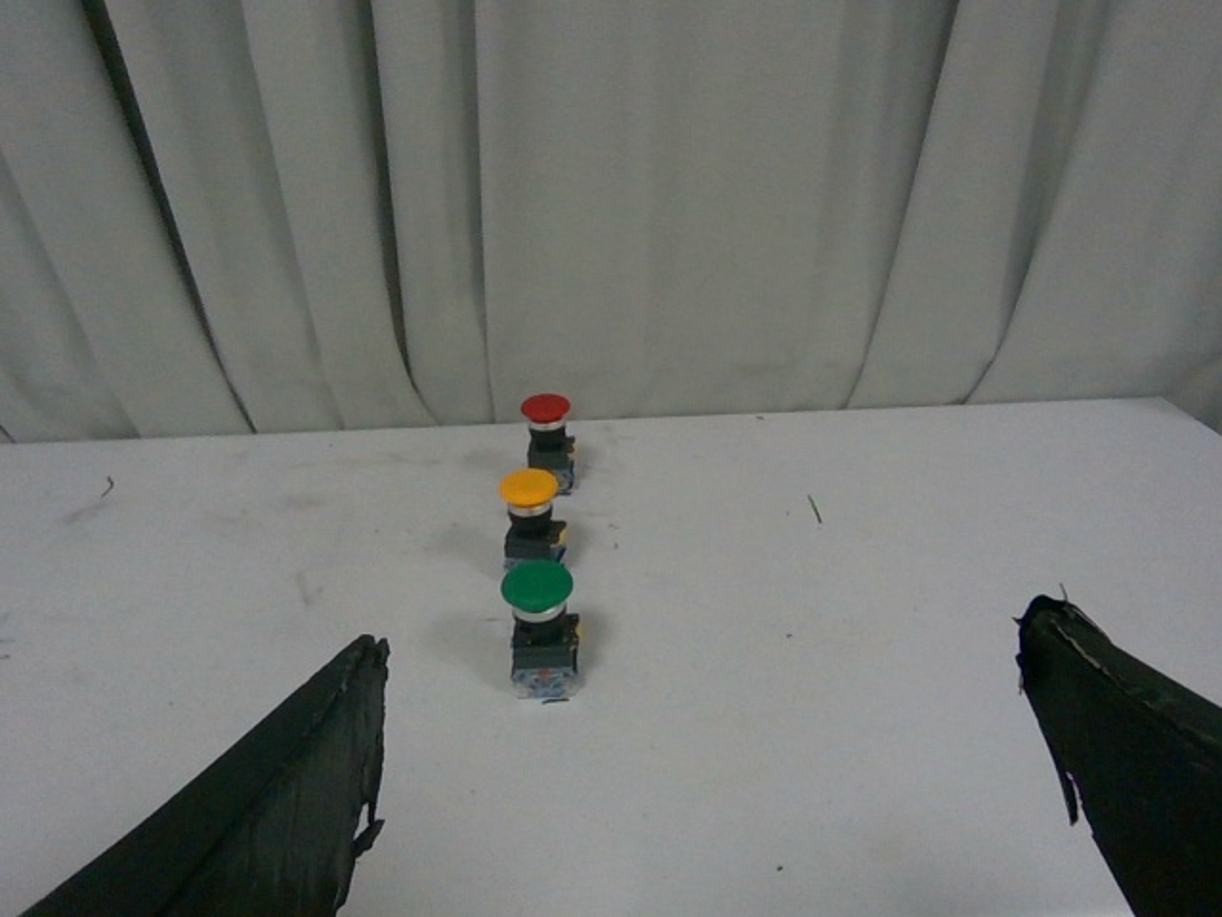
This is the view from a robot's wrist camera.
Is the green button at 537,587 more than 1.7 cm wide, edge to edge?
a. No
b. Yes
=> b.
